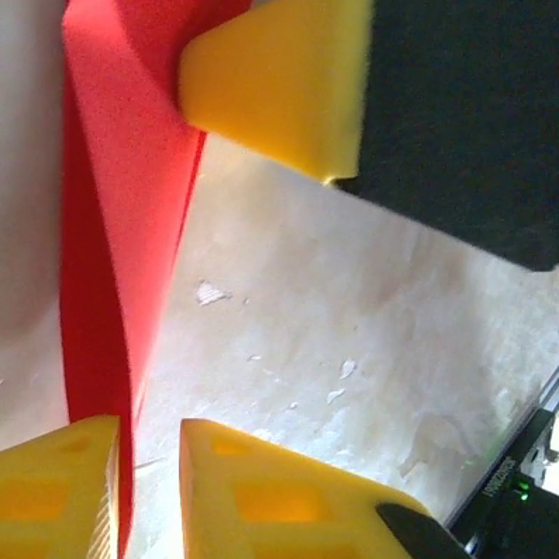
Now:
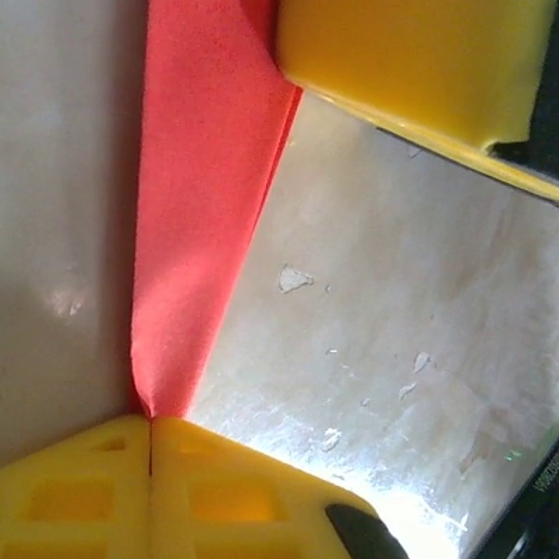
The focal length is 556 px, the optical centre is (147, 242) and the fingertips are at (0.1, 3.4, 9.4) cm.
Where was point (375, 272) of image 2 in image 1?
[292, 287]
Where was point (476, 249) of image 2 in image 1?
[395, 267]
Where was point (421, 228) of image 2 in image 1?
[335, 248]
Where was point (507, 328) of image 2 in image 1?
[436, 339]
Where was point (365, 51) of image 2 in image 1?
[239, 106]
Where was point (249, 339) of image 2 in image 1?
[172, 346]
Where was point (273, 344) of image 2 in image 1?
[196, 350]
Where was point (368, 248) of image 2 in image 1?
[283, 266]
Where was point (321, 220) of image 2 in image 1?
[234, 241]
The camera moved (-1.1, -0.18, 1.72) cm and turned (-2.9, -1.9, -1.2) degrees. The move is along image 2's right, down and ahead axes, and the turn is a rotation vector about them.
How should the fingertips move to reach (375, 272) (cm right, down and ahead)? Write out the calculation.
Match in image 1: (292, 287)
Lens distortion: small
With the camera's turn undone = (292, 287) rotated by (2.9, 1.9, 1.2) degrees = (311, 262)
Parallax in x = 311 - 375 = -64 px
Pixels from centre = 311 - 147 = 164 px
Depth = (focal length · move right - pixels from centre · move ahead) / parallax = (556 · (-1.1) - 164 · 1.72) / (-64) = (-611.6 - 282.08) / (-64) = -893.68 / (-64) = 14.0 cm
Right of the camera = (x - centre x) · depth / focal length = (375 - 147) · 14.0 / 556 = 5.7 cm
Down from the camera = (y - centre y) · depth / focal length = (272 - 242) · 14.0 / 556 = 0.8 cm
From the fingertips = (right, down, depth) - fingertips = (5.7, 0.8, 14.0) - (0.1, 3.4, 9.4) = (5.6, -2.6, 4.6) cm
Between the fingers? no
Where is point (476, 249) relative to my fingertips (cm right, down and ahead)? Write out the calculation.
Match in image 1: (395, 267)
Lens distortion: small
With the camera's turn undone = (395, 267) rotated by (2.9, 1.9, 1.2) degrees = (417, 244)
Parallax in x = 417 - 476 = -59 px
Pixels from centre = 417 - 147 = 270 px
Depth = (focal length · move right - pixels from centre · move ahead) / parallax = (556 · (-1.1) - 270 · 1.72) / (-59) = (-611.6 - 464.4) / (-59) = -1076 / (-59) = 18.2 cm
Right of the camera ≈ 10.9 cm
Down from the camera ≈ 0.2 cm
From the fingertips = (right, down, depth) - fingertips = (10.9, 0.2, 18.2) - (0.1, 3.4, 9.4) = (10.8, -3.2, 8.8) cm
Between the fingers? no
